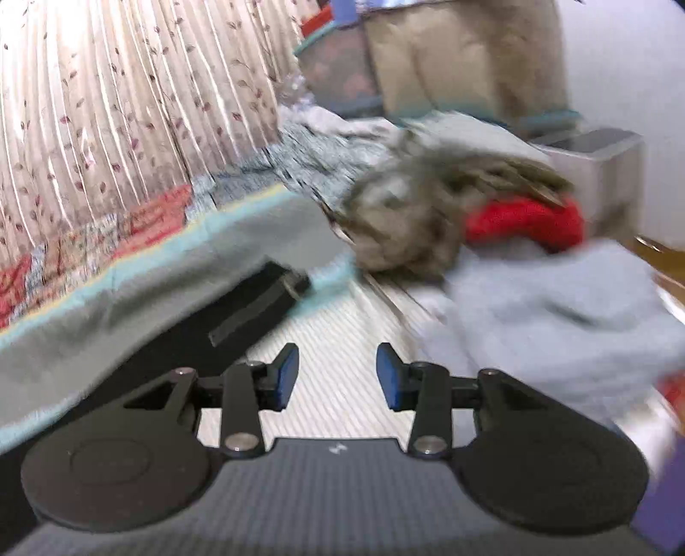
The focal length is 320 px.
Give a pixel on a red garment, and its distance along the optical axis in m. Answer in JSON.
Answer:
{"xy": [522, 223], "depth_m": 0.297}

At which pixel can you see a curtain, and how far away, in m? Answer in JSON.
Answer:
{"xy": [129, 107], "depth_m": 0.919}

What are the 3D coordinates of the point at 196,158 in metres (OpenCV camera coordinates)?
(-0.560, -0.471, 1.144)

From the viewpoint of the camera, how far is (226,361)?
1.333ft

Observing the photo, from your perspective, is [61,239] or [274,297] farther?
[61,239]

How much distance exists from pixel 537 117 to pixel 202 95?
44.96 inches

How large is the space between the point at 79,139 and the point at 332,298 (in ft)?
3.99

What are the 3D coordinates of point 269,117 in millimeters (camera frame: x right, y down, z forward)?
(-275, -650, 1186)

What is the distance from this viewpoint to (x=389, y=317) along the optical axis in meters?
0.37

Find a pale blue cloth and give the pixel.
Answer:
(557,317)

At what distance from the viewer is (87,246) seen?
80.3 centimetres

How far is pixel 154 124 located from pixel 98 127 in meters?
0.24

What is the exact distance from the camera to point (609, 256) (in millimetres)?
241

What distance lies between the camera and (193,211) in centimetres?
78.8

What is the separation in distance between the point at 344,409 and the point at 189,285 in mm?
422

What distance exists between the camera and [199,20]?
0.87 metres

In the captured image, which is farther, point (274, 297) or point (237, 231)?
point (237, 231)

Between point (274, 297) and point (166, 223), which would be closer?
point (274, 297)

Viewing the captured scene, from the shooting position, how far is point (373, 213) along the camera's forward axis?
1.290 ft

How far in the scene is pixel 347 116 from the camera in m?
0.83
